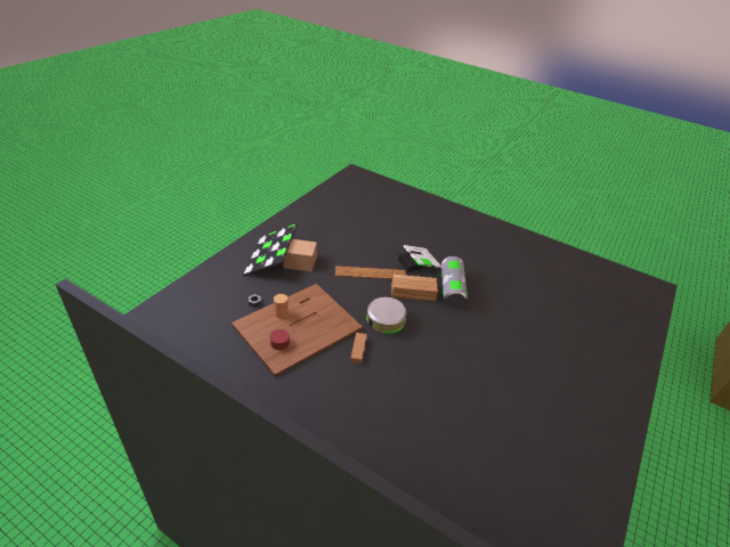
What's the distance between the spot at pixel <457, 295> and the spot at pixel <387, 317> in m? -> 0.176
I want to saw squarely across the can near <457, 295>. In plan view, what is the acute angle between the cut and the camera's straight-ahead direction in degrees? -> 86
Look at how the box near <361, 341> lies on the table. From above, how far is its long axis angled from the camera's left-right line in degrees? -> 82
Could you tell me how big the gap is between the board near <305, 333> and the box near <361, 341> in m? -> 0.009
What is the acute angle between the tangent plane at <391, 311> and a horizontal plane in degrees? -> 0
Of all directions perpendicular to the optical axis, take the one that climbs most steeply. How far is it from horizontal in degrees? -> 50
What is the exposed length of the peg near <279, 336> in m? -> 0.020
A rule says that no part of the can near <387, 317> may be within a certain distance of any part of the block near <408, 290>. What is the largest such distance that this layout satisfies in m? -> 0.036
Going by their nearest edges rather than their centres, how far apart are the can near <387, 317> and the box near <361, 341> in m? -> 0.028
